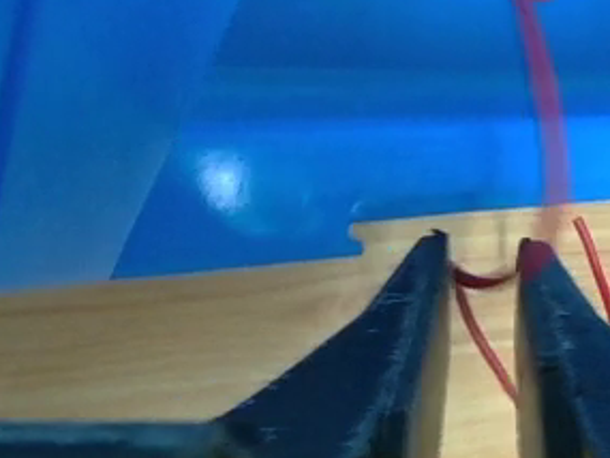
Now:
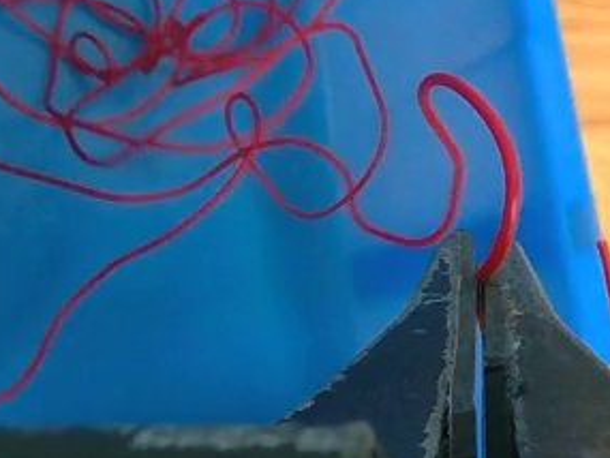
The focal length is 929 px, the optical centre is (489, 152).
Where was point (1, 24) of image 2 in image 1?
out of view
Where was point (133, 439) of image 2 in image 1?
on the gripper
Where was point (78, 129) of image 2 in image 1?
out of view
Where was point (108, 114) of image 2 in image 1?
out of view
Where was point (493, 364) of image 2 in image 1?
on the gripper
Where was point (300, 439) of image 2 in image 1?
on the gripper
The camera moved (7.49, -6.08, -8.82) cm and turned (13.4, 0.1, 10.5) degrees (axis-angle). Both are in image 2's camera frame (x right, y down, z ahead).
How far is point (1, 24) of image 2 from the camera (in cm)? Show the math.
Match in image 1: out of view, so can't triangulate
Depth ≈ 25.6 cm
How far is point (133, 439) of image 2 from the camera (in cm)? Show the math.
Match in image 1: it moves with the camera, so can't triangulate
Depth ≈ 3.4 cm
